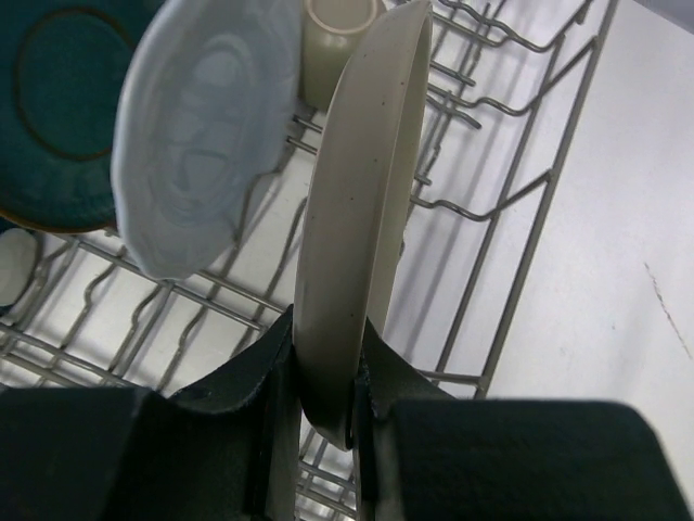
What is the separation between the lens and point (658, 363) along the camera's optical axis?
11.25 inches

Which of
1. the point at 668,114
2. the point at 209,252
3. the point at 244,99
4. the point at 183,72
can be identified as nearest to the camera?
the point at 183,72

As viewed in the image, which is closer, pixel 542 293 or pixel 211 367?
pixel 211 367

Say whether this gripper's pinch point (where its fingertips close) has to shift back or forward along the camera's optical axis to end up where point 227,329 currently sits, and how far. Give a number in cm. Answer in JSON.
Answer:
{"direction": "forward", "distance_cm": 9.9}

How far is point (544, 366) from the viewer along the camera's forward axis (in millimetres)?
274

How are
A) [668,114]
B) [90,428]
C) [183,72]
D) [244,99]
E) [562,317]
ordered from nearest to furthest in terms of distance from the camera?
[90,428] < [183,72] < [244,99] < [562,317] < [668,114]

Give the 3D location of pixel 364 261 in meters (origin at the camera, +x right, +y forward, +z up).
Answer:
(0.004, 0.088, 0.000)

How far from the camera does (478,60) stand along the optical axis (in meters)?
0.313

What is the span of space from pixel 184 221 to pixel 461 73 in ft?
0.744

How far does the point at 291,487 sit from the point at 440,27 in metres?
0.327

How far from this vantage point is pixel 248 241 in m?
0.262

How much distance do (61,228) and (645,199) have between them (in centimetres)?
37.9

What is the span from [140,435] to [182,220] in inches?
7.11

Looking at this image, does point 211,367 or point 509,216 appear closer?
point 211,367

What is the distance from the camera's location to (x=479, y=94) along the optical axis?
310 mm

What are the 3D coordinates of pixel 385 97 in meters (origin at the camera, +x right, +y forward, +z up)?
(0.008, 0.090, 0.035)

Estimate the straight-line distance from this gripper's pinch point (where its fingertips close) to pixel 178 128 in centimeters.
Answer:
9.7

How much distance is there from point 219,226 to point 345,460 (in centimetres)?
15.1

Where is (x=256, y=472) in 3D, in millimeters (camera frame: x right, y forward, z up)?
(-13, 63, -31)

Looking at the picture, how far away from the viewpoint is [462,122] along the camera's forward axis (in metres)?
0.303

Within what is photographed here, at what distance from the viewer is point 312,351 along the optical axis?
97mm

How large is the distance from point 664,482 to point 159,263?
0.194 meters

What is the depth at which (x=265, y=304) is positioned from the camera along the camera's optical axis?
0.829ft

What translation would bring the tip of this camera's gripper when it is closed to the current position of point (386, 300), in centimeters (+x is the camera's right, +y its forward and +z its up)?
(2.7, 7.2, -0.1)

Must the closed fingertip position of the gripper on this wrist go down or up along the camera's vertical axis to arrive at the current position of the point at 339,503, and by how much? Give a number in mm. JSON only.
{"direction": "down", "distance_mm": 118}

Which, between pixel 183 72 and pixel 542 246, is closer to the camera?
pixel 183 72

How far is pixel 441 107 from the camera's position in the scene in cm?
30.0
